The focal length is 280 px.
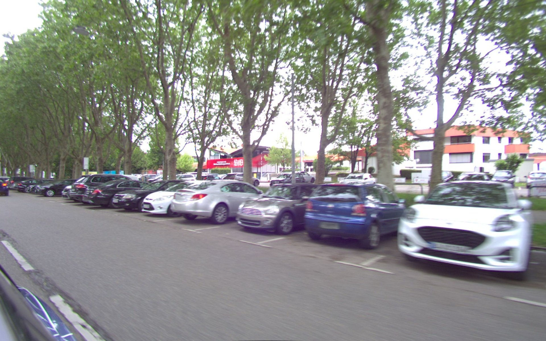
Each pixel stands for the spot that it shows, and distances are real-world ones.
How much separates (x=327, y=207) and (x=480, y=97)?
17568 millimetres

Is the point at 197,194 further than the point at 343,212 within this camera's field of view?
Yes

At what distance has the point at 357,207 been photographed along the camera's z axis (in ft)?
19.7

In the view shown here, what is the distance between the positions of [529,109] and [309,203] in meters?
35.5

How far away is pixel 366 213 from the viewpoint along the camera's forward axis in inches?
236

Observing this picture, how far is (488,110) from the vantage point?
19025mm

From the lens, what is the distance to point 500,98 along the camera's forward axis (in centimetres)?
1909

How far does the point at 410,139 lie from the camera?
37265 mm

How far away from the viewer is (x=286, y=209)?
7748 mm

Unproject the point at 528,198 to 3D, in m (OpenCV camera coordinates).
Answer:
(4.36, 0.47, 4.77)

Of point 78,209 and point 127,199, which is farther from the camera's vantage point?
point 78,209

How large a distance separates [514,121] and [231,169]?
48219mm

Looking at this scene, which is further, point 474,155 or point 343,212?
point 474,155

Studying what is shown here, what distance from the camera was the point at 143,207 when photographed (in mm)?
11079

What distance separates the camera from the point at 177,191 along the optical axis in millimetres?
9492

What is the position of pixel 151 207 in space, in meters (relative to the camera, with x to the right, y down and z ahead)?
(-4.46, 1.39, 10.83)

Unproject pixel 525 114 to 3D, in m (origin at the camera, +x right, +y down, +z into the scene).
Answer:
(26.42, -5.46, 29.15)

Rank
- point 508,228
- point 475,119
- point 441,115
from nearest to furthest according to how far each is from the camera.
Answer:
point 508,228
point 441,115
point 475,119

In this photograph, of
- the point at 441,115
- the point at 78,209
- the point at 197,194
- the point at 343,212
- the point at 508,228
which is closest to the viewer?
the point at 508,228

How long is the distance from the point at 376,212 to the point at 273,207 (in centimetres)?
279

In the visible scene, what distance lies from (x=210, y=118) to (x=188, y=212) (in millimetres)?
26458

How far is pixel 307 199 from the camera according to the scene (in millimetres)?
6850

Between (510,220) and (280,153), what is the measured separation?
1740 inches
